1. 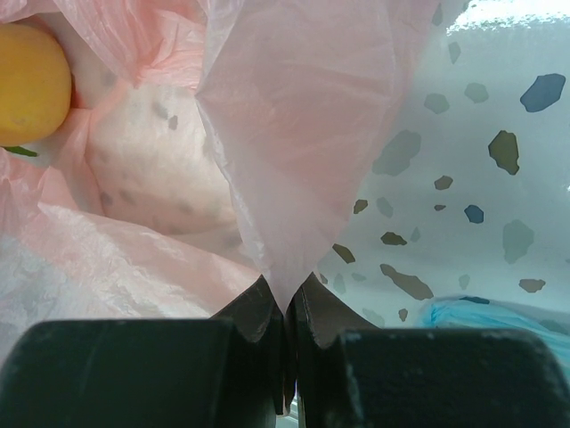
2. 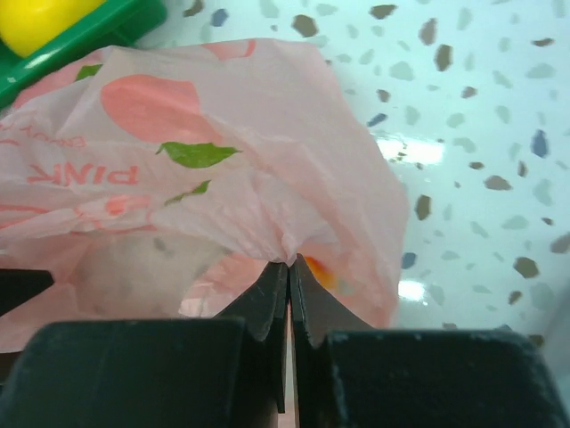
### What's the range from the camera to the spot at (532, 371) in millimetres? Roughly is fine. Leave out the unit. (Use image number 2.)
31

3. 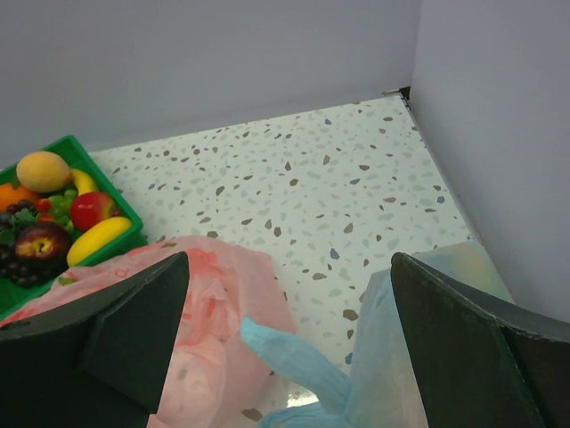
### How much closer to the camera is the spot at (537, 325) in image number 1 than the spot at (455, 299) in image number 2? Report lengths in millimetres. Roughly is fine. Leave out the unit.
129

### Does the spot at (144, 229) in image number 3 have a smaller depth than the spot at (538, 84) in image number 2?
no

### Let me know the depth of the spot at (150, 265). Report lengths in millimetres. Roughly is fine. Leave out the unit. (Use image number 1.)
210

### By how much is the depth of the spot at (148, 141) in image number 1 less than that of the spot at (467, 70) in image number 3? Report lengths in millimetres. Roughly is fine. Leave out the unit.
288

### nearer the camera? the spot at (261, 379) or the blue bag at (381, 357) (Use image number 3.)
blue bag at (381, 357)

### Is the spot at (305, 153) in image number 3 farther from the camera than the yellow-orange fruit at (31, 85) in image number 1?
yes

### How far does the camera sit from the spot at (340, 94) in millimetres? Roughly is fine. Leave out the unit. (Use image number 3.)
787

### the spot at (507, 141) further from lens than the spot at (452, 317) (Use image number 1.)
no

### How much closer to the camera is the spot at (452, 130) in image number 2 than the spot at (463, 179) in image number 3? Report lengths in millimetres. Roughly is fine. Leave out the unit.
314

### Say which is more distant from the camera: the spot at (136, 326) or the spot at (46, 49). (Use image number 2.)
spot at (46, 49)

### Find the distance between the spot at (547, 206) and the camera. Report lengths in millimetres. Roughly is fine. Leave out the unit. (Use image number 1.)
151

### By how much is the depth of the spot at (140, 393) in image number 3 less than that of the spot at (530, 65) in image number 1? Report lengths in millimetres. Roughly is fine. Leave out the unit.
35

